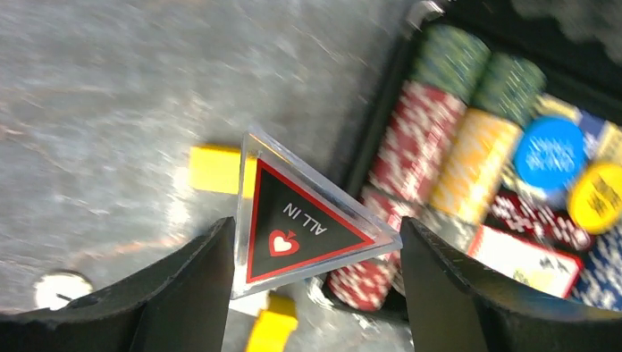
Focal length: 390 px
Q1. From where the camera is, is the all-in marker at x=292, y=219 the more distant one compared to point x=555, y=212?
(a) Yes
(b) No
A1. b

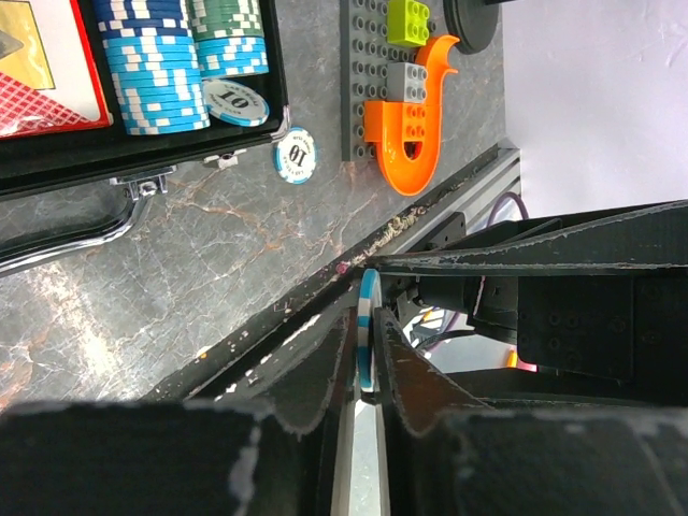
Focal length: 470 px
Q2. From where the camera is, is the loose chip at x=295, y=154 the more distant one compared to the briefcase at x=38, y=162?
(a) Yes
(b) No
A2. a

